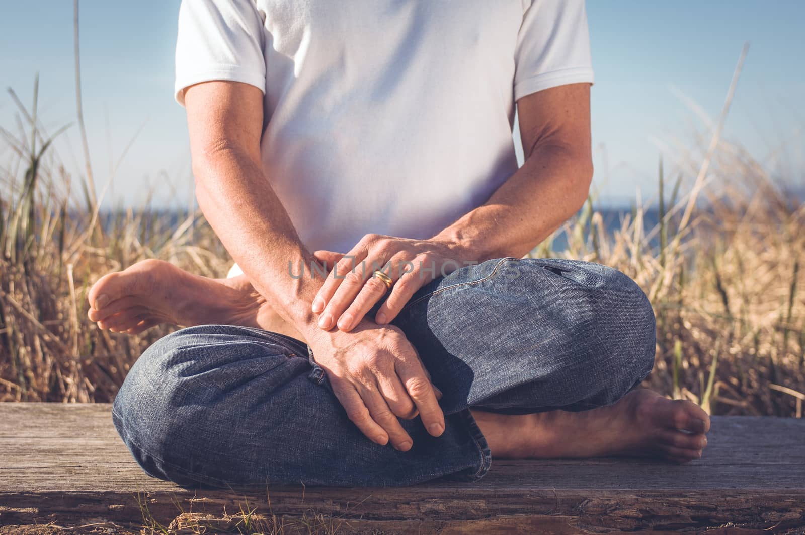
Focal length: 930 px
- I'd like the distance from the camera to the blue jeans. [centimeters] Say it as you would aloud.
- One hundred twenty-three centimetres.
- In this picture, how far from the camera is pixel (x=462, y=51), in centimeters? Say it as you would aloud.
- One hundred forty-six centimetres.
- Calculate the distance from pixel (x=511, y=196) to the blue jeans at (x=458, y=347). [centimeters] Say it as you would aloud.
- Thirty-three centimetres.
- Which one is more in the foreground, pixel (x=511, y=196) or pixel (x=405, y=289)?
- Pixel (x=405, y=289).
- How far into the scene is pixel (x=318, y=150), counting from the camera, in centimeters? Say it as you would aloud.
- One hundred forty-six centimetres.
